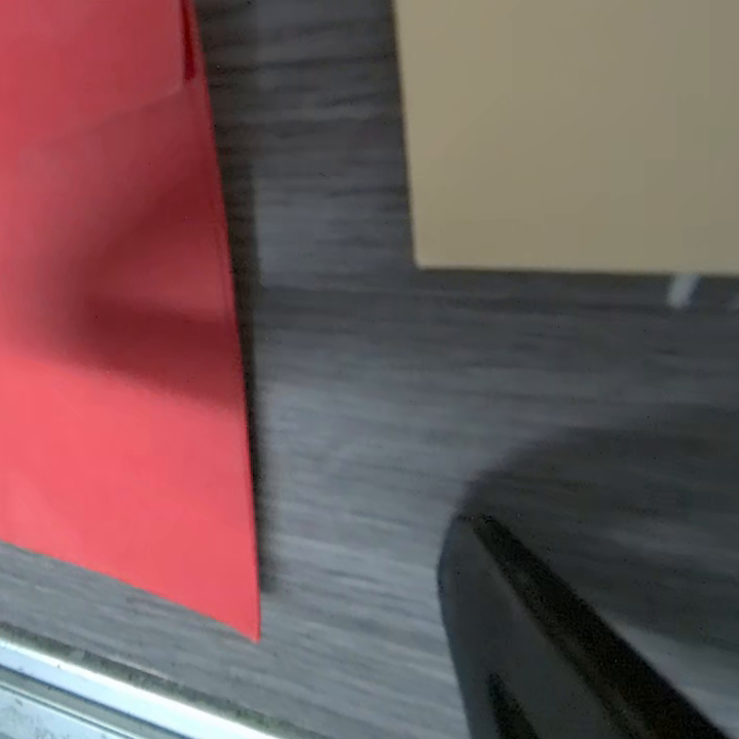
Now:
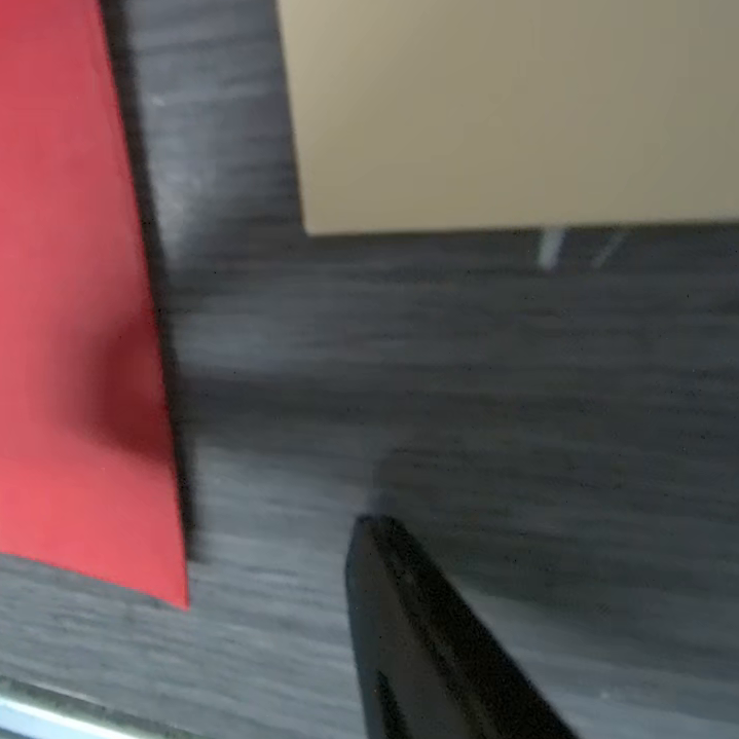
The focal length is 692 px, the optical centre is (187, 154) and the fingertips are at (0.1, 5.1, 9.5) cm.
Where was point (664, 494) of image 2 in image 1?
out of view
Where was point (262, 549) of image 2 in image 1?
[344, 555]
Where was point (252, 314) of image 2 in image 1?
[345, 334]
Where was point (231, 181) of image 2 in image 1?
[330, 203]
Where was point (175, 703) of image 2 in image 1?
[248, 686]
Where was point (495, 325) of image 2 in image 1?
[613, 360]
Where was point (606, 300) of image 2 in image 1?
out of view
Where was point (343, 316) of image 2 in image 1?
[445, 341]
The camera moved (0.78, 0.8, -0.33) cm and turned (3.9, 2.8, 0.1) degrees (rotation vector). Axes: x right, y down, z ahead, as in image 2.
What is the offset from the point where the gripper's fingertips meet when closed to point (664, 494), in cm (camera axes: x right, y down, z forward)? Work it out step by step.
Same point in image 1: out of view, so can't triangulate
Estimated depth ≈ 8.1 cm
Right of the camera ≈ 5.6 cm
Down from the camera ≈ 3.7 cm
Offset = (right, down, depth) - fingertips = (5.6, 3.7, 8.1) - (0.1, 5.1, 9.5) = (5.5, -1.4, -1.4) cm
Between the fingers? no
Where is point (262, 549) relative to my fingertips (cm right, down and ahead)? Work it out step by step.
Same point in image 1: (344, 555)
Lens distortion: small
Corrected for the turn = (344, 555) rotated by (-3.9, -2.8, -0.1) degrees = (316, 616)
Disparity in y = 616 - 549 = 67 px
Pixels from centre = 616 - 154 = 462 px
Depth = (focal length × move down - pixels from centre × move ahead) / disparity = (692 × 0.8 - 462 × (-0.33)) / 67 = (553.6 - (-152.46)) / 67 = 706.06 / 67 = 10.5 cm
Right of the camera ≈ 1.1 cm
Down from the camera ≈ 5.6 cm
Offset = (right, down, depth) - fingertips = (1.1, 5.6, 10.5) - (0.1, 5.1, 9.5) = (1.0, 0.5, 1.0) cm
Between the fingers? maybe
